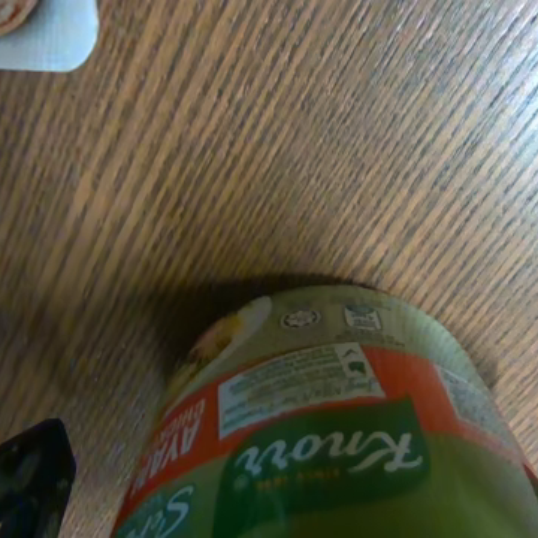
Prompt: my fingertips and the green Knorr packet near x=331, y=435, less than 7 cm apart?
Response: Yes

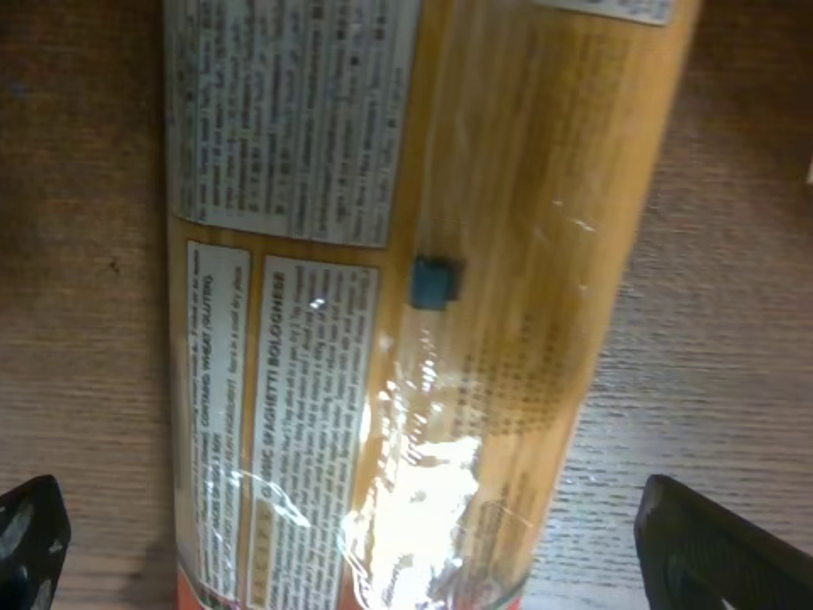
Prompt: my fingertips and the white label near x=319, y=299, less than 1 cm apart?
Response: No

